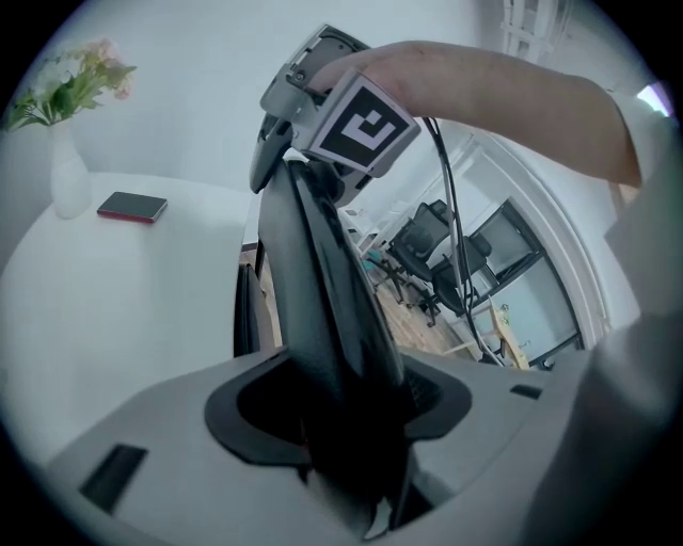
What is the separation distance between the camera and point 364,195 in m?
1.675

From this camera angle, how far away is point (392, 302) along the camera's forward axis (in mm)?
1813

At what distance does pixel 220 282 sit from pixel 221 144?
72.0 centimetres

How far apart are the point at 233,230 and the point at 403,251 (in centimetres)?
157.4

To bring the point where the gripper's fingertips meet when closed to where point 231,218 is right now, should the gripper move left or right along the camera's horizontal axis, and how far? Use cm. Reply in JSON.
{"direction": "left", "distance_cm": 25.9}

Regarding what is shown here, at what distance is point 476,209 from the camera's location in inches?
65.01

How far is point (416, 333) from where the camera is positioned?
1.704m

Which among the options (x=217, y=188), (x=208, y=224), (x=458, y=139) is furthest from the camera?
(x=458, y=139)

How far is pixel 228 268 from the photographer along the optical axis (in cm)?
24.8

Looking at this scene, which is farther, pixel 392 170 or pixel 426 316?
pixel 426 316

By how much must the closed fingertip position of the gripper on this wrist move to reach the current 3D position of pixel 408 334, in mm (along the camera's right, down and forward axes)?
(742, 647, 1521)

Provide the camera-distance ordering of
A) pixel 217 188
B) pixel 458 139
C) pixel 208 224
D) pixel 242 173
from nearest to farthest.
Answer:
1. pixel 208 224
2. pixel 217 188
3. pixel 242 173
4. pixel 458 139

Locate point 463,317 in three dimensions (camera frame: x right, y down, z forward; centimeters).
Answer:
(208.7, 78.5, 227.9)

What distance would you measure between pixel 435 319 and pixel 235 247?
254.9cm

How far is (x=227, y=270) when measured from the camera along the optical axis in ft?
0.803

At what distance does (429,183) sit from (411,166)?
32.7 cm

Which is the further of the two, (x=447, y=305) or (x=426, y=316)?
(x=426, y=316)

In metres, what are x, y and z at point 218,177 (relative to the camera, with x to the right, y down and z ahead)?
(-0.599, -0.461, 0.615)

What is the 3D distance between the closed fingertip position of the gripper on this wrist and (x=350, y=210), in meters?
1.666

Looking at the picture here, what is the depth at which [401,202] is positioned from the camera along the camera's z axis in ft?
4.109

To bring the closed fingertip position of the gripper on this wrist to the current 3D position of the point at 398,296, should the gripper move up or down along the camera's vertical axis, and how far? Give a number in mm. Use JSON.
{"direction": "down", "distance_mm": 274}

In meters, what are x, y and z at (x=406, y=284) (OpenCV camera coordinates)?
(0.906, 0.182, 2.116)

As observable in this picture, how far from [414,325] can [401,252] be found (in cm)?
92.5

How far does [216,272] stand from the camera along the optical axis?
23.0 centimetres

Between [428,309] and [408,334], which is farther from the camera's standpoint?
[428,309]

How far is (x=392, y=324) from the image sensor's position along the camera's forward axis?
1594 mm

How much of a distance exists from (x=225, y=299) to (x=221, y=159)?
0.760 meters
